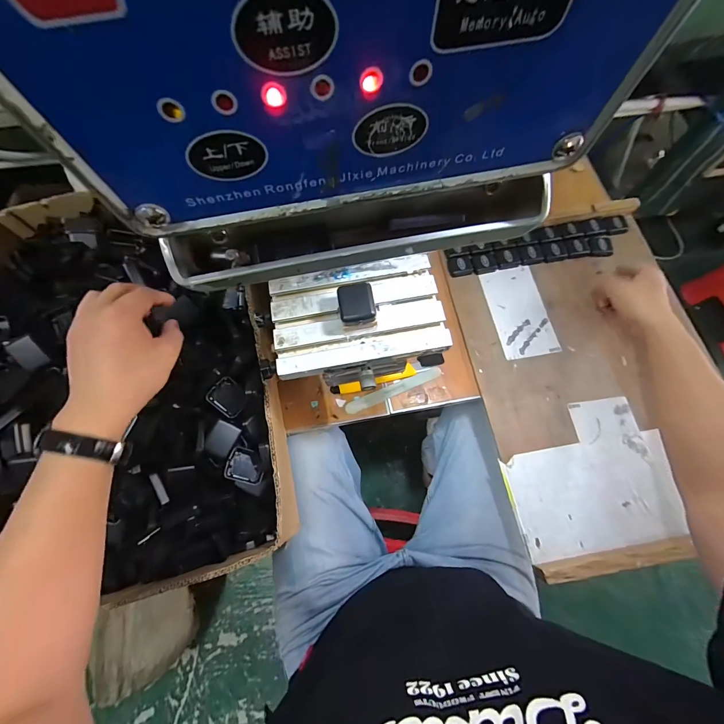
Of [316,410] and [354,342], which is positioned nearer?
[354,342]

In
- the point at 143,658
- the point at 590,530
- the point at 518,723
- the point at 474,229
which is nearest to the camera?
the point at 474,229

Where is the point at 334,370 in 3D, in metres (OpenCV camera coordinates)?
(-0.031, 0.009, 0.365)

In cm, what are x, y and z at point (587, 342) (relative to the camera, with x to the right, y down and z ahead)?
(39.7, -3.5, 58.7)

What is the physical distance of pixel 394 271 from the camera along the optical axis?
393 mm

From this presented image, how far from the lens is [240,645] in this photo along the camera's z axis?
39.64 inches

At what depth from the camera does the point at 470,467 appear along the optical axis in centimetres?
62.3

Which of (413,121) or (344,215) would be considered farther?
(344,215)

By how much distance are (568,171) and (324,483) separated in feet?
2.758

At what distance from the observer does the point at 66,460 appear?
286mm

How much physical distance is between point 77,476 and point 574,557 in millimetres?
608

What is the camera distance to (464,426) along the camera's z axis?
0.658 metres

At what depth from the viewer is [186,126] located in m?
0.089

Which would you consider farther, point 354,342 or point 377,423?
point 377,423

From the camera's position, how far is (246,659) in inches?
39.28

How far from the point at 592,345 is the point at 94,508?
0.725 meters

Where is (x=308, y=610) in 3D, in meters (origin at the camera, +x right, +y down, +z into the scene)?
(-0.077, 0.358, 0.481)

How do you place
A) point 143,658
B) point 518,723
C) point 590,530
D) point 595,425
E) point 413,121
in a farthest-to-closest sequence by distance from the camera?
1. point 143,658
2. point 595,425
3. point 590,530
4. point 518,723
5. point 413,121

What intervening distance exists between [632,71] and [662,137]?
6.807 feet

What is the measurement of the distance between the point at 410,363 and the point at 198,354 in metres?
0.338

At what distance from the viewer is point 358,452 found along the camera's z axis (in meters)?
1.193

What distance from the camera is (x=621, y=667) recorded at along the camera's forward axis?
0.249 m

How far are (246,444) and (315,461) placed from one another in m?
0.165
